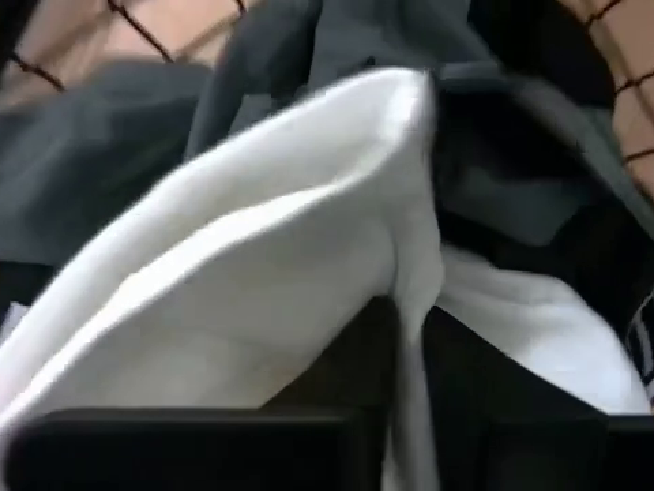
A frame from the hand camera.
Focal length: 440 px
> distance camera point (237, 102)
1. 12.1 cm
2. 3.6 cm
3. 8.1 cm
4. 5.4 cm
1
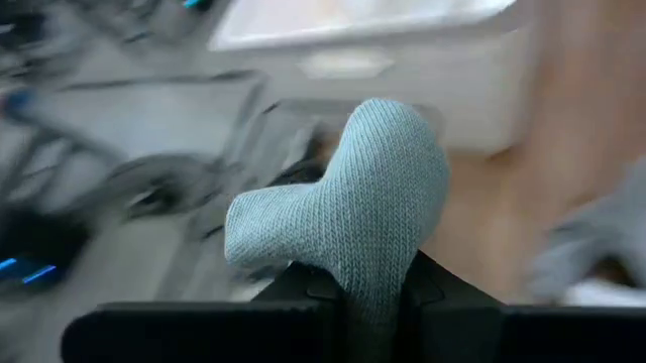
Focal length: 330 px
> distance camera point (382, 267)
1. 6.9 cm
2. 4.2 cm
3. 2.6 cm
1
